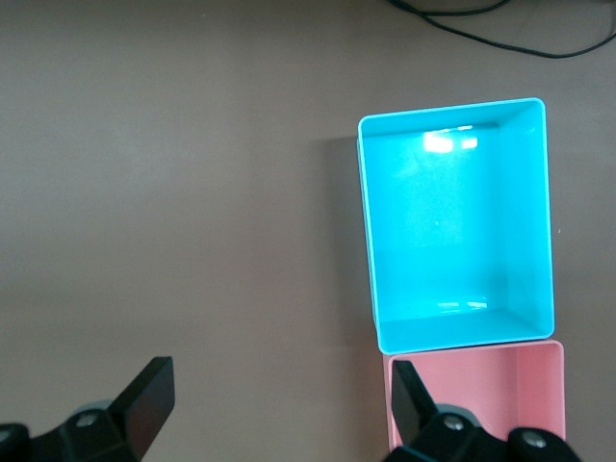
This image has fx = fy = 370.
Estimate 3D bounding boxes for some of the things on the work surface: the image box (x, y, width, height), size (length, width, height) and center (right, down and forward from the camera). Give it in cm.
1. blue plastic bin: [358, 98, 196, 256], [32.2, 24.3, 9.2], [20.3, -0.6, 54.0] cm

